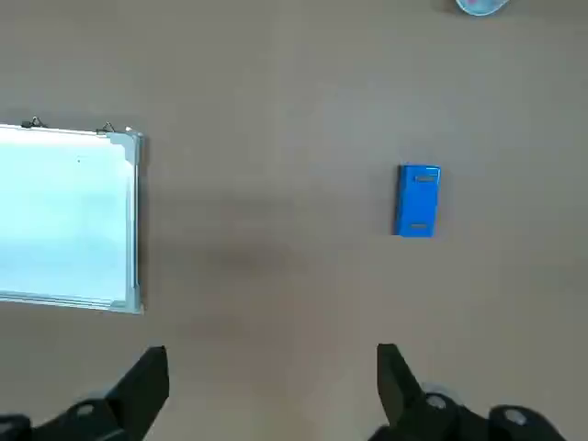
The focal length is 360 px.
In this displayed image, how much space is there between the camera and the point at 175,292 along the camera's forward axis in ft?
1.977

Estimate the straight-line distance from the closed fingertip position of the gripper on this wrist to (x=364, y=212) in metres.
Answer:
0.436

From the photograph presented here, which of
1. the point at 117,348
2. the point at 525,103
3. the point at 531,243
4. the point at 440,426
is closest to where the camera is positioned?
the point at 440,426

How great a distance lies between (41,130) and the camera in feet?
1.808

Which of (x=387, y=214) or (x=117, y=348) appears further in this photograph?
(x=117, y=348)

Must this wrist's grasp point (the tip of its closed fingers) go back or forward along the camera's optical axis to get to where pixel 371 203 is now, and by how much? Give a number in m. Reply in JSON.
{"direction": "forward", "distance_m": 0.411}

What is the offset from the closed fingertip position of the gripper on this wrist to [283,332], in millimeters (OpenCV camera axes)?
(-12, 134, 452)

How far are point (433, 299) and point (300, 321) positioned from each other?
0.223 m

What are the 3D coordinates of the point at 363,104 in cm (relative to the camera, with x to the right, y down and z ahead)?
(10.4, -18.0, 54.2)

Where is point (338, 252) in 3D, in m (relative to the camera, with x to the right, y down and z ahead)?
(0.071, 0.049, 0.581)

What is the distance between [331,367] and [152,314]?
322 millimetres

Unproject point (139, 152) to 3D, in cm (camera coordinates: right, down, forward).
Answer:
(-24.6, -11.1, 55.9)

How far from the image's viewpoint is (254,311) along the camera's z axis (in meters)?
0.603

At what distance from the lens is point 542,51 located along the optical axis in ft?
1.708

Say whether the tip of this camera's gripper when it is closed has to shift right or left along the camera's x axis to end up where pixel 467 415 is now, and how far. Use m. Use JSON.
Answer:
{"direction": "right", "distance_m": 0.056}

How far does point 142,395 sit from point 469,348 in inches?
24.25

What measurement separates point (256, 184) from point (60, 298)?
1.280 feet

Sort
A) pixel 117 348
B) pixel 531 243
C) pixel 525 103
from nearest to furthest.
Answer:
pixel 525 103, pixel 531 243, pixel 117 348

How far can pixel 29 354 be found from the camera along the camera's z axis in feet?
2.072

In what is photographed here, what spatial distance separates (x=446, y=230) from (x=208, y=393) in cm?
49.8

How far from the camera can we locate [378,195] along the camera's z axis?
0.564 m

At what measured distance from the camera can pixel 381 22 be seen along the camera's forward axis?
1.710ft

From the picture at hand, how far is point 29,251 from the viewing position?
0.588m

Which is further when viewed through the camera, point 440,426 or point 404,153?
point 404,153

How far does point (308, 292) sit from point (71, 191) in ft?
1.371

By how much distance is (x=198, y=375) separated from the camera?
62.6 cm
